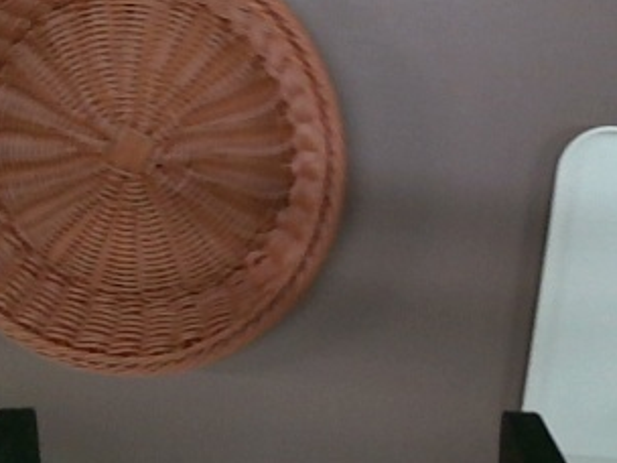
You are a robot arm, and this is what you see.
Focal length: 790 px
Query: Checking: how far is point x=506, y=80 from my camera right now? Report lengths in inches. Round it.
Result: 21
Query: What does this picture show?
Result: A round woven basket and part of a pale tray with rounded corners sit on a plain greyish-brown surface, with dark gripper tips at the bottom edge.
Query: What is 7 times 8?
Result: Seven times eight is 56.
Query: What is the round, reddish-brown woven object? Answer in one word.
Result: Basket
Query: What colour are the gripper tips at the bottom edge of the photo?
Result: Black
